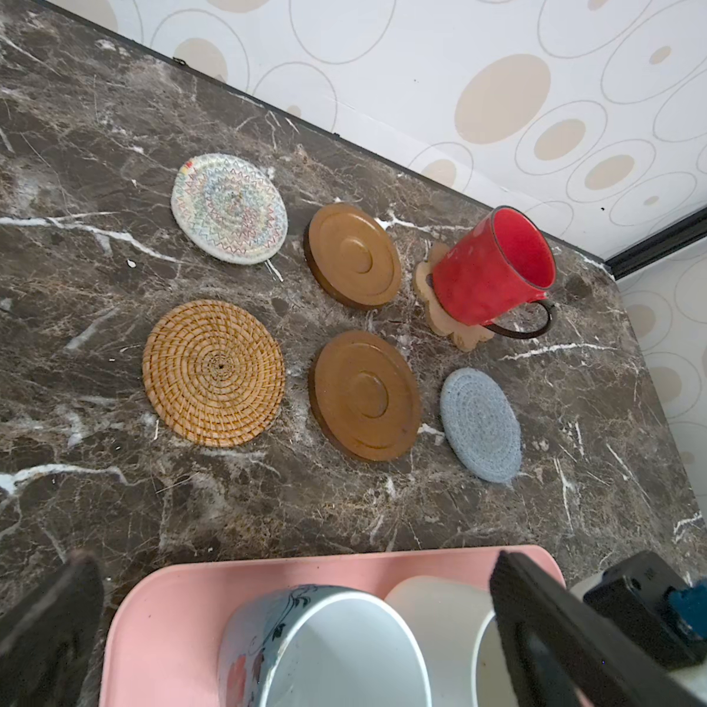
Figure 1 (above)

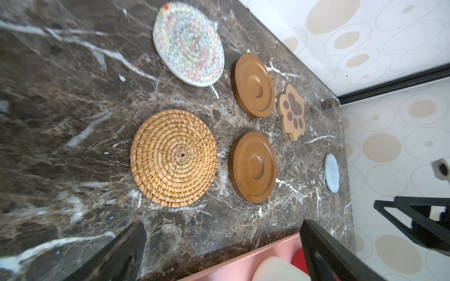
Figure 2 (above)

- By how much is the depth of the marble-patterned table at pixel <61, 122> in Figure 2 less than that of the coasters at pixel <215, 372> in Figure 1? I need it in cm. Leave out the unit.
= 16.0
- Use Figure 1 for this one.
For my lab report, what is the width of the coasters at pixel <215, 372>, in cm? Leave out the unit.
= 10.4
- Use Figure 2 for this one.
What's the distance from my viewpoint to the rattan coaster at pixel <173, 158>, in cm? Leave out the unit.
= 18.2
